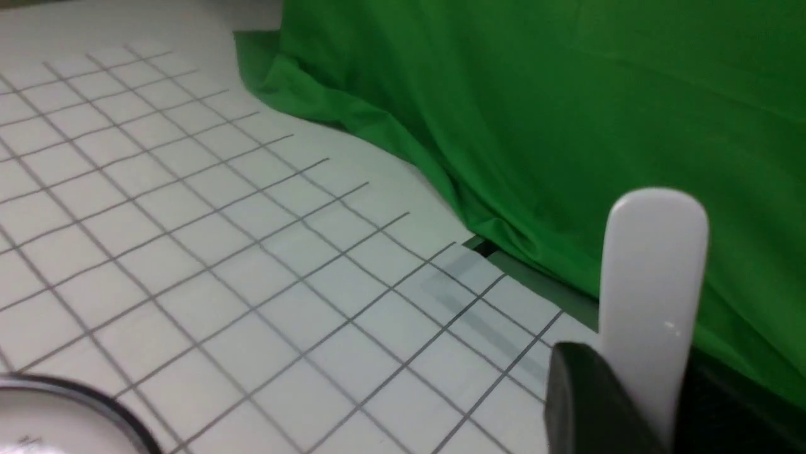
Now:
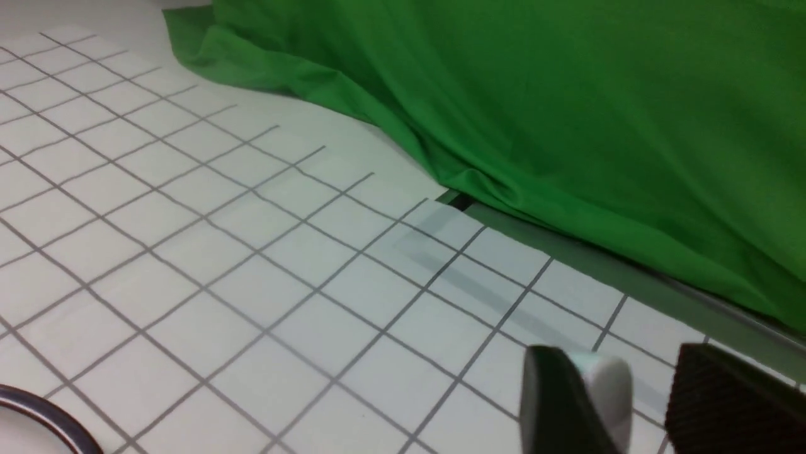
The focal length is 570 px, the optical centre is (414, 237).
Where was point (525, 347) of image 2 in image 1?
[529, 392]
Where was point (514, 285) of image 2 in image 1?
[525, 333]
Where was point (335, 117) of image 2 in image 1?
[380, 154]
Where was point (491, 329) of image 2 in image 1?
[500, 372]
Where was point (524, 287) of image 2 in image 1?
[534, 336]
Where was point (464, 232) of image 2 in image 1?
[485, 278]
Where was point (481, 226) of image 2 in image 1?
[501, 273]
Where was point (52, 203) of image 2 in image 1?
[127, 216]
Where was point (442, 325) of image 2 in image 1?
[457, 365]
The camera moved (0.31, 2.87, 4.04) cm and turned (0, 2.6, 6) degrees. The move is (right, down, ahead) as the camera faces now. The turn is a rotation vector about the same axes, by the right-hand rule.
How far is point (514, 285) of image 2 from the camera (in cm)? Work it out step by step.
In image 1: (525, 333)
Lens distortion: small
Corrected for the turn = (525, 333) rotated by (0, -2.6, -6) degrees = (508, 322)
Parallax in y = 322 - 285 = 37 px
Pixels from centre = 322 - 237 = 85 px
Depth = (focal length * move down - pixels from centre * move ahead) / parallax = (570 * 2.87 - 85 * 4.04) / 37 = (1635.9 - 343.4) / 37 = 1292.5 / 37 = 34.9 cm
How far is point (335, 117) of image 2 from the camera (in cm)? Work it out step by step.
In image 1: (380, 154)
Lens distortion: small
Corrected for the turn = (380, 154) rotated by (0, -2.6, -6) degrees = (345, 159)
Parallax in y = 159 - 117 = 42 px
Pixels from centre = 159 - 237 = -78 px
Depth = (focal length * move down - pixels from centre * move ahead) / parallax = (570 * 2.87 - (-78) * 4.04) / 42 = (1635.9 - (-315.12)) / 42 = 1951.02 / 42 = 46.5 cm
